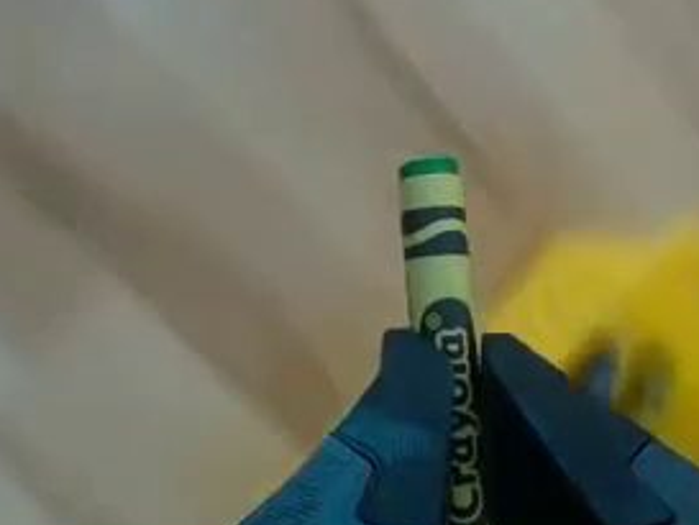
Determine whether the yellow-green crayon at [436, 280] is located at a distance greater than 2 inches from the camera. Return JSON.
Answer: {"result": true}
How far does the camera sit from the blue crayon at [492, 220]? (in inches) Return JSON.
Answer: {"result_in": null}
